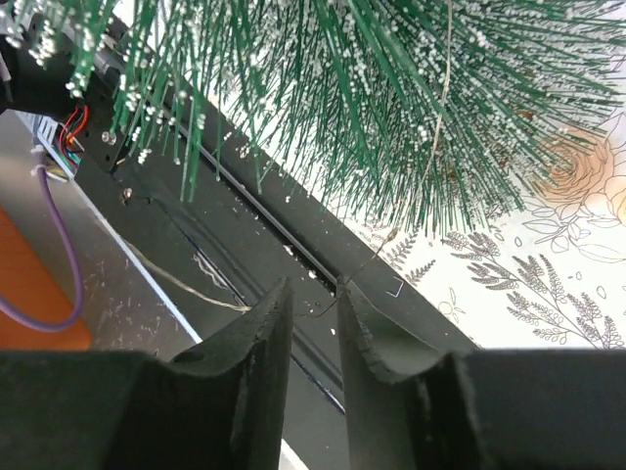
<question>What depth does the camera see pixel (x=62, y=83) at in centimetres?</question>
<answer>35.1</answer>
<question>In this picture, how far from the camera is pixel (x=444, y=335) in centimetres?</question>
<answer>24.3</answer>
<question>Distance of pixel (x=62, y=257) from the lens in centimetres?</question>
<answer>41.5</answer>
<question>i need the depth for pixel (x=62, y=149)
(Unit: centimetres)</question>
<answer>41.4</answer>
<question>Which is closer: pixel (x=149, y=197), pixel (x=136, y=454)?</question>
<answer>pixel (x=136, y=454)</answer>
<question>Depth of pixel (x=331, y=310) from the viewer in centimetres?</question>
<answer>27.5</answer>
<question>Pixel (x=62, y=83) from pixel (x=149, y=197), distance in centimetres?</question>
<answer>13.4</answer>
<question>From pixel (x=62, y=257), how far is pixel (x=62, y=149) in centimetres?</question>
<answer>11.8</answer>
